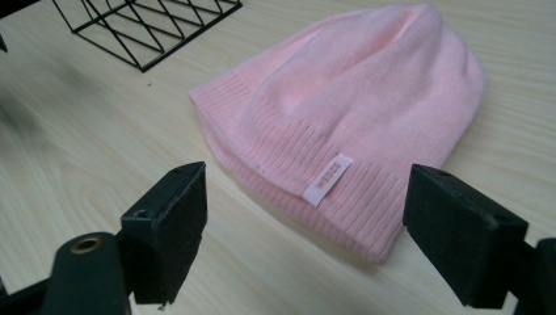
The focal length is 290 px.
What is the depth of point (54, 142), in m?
0.265
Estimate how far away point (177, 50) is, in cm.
32.7
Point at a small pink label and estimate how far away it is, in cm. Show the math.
Position in the image: (327, 179)
Edges: (308, 201), (345, 156)
Size in pixels = sqrt((345 - 308)^2 + (201 - 156)^2) = 58 px
Actual size ≈ 3.5 cm
Distance = focal length * actual size / size in pixels = 290 * 3.5 / 58 = 17.5 cm
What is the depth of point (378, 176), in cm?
16.0
